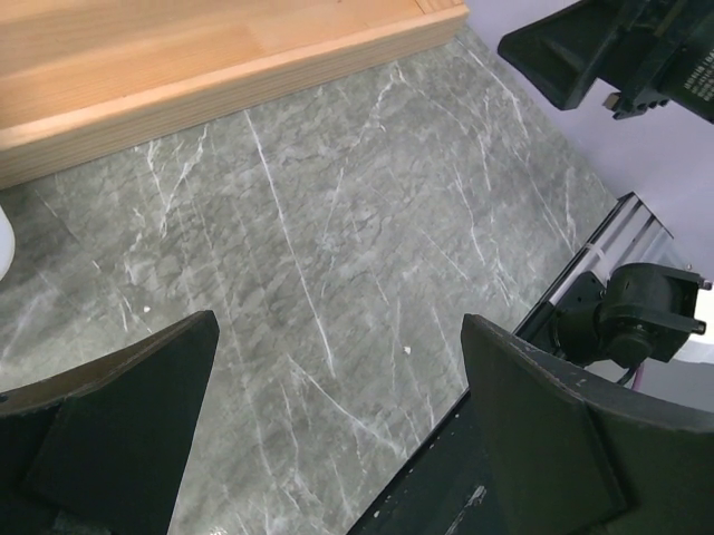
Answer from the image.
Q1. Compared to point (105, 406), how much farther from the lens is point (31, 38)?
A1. 31.5 centimeters

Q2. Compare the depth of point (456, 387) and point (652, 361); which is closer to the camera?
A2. point (456, 387)

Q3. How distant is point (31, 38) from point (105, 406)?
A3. 46.8 centimeters

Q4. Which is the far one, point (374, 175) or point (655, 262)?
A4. point (655, 262)

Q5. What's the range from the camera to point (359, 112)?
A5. 51.6 centimeters

